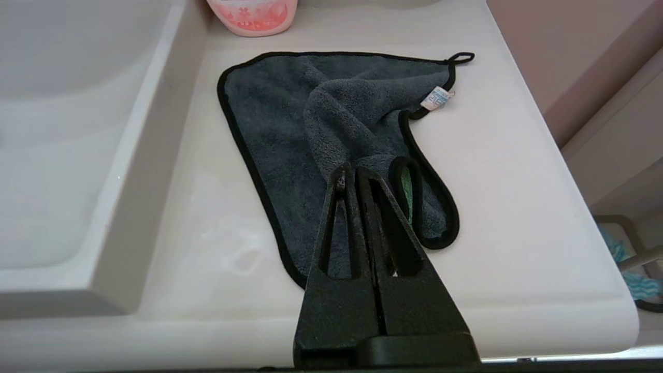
How far apart, point to point, are the point at <141, 27> and the point at <606, 121> (cm)? Roughly is fine. Tell me briefly. They're about 74 cm apart.
How far does the camera sit from the point at <141, 27> (cm)? Roughly is fine. Tell me briefly. Maybe 36 cm.
What's the distance from my viewpoint to the point at <277, 122> (cm)? Roughly is fine. Tell me briefly. I'd estimate 33 cm.
What's the camera depth reading for the point at <496, 302> (cm)? Roughly is fine. Tell me briefly. Around 25 cm.
Is the point at <605, 282> more distant from the camera than 37 cm? No
